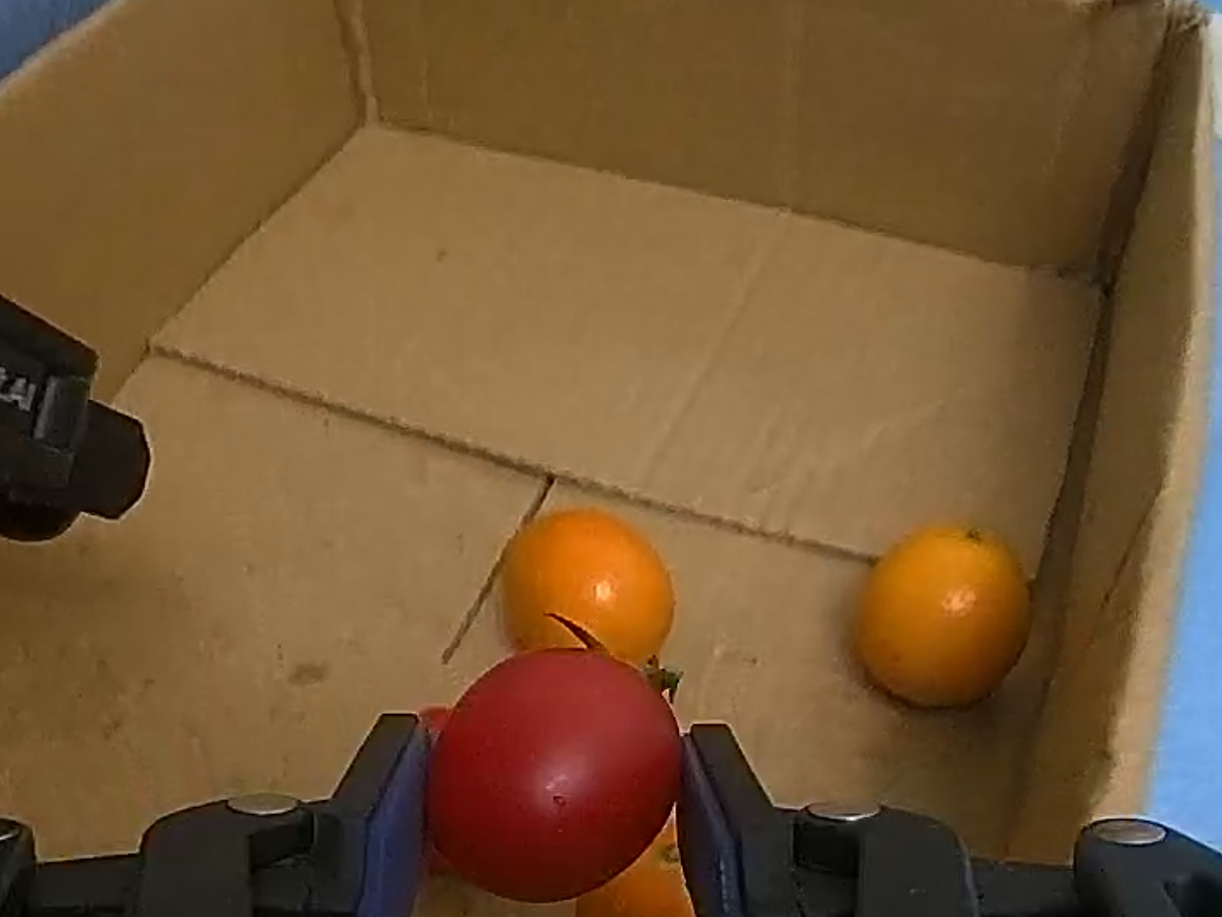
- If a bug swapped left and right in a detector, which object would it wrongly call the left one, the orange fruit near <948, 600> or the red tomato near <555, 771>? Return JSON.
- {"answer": "the orange fruit"}
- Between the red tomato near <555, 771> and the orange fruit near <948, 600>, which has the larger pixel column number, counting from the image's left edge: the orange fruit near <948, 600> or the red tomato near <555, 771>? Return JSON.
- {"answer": "the orange fruit"}
